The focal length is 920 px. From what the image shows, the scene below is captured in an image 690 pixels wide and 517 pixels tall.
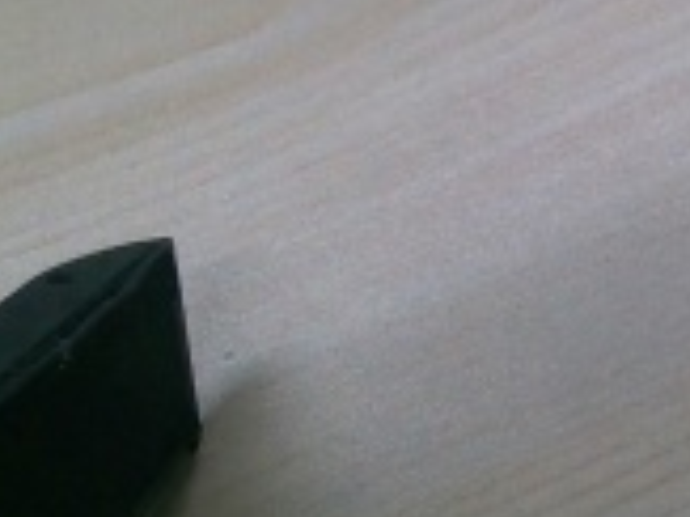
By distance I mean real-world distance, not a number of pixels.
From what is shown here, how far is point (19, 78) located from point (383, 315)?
2.35 inches

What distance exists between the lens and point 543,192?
10.8 centimetres

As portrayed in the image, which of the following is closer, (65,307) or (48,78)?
(65,307)

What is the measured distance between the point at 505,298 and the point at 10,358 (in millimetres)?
53

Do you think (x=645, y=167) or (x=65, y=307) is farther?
(x=645, y=167)

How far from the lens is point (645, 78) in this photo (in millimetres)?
111

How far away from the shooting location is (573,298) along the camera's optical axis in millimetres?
102

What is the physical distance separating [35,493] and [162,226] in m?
0.052

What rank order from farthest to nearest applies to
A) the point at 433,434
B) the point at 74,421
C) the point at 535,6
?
1. the point at 535,6
2. the point at 433,434
3. the point at 74,421

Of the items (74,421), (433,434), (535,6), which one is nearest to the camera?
(74,421)

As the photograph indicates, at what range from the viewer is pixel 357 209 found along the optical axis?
0.112 meters

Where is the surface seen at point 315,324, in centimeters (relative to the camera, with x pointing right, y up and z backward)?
(-0.3, -0.7, -10.7)

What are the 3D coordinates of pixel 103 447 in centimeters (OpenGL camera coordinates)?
(-1.8, -1.4, -7.6)

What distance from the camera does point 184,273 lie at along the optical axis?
4.43 inches

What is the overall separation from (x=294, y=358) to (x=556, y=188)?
36mm

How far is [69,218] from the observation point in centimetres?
11.9

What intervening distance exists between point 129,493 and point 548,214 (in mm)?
55

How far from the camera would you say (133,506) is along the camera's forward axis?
0.081 m

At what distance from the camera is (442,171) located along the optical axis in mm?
112

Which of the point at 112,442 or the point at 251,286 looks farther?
the point at 251,286

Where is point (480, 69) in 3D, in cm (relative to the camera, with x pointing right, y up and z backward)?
(1.8, 2.4, -11.7)

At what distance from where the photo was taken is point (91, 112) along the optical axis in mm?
125
